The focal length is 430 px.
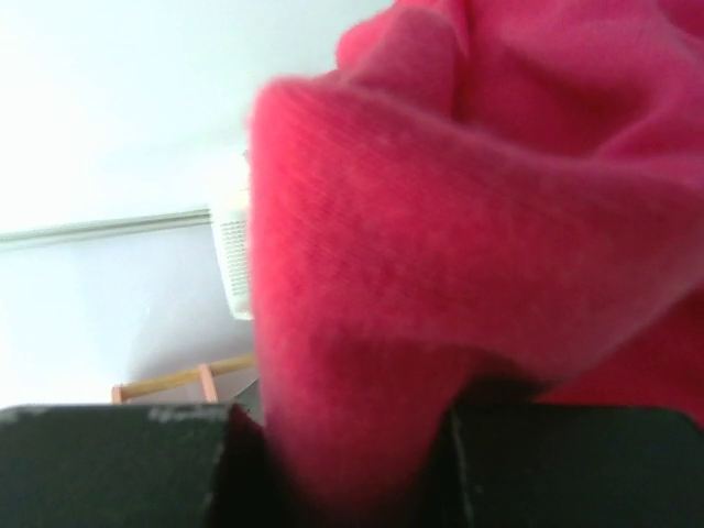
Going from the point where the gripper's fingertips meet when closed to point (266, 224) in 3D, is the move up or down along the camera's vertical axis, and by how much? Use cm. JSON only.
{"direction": "up", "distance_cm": 2.6}

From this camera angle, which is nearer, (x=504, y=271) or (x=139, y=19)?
(x=504, y=271)

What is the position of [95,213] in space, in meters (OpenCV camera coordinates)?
(-0.525, -0.110, 0.857)

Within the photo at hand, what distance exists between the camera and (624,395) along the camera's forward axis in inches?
3.02

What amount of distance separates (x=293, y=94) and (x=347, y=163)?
1.3 cm

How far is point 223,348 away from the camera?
1030 mm

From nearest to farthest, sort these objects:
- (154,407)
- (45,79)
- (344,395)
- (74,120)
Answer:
1. (154,407)
2. (344,395)
3. (45,79)
4. (74,120)

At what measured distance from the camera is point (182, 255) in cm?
100.9

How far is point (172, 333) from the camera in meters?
0.984

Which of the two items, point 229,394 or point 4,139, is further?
point 229,394

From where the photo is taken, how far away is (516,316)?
5.9 centimetres

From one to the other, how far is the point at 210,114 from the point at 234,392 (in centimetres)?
62.7

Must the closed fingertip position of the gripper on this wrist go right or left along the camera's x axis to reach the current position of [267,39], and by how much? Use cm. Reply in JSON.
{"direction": "left", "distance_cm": 8.2}

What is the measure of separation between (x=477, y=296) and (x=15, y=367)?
107.5cm

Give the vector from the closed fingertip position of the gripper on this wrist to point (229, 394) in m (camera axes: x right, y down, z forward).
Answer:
(-0.276, 0.255, 0.789)

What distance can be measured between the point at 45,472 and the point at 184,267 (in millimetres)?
1048

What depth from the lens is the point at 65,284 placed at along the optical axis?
0.901 metres

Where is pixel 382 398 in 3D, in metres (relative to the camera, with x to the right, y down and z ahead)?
(0.003, 0.017, 0.056)

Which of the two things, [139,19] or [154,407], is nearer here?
[154,407]

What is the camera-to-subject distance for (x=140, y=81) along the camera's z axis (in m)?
0.426

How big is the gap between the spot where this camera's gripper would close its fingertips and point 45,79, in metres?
0.414

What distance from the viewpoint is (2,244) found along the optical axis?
2.800ft

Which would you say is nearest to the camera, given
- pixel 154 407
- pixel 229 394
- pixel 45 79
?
pixel 154 407

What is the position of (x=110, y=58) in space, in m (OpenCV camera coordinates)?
(-0.218, -0.186, 0.377)

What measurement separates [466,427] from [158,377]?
0.961 m

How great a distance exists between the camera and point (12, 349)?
2.795 feet

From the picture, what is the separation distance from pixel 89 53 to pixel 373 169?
41.9cm
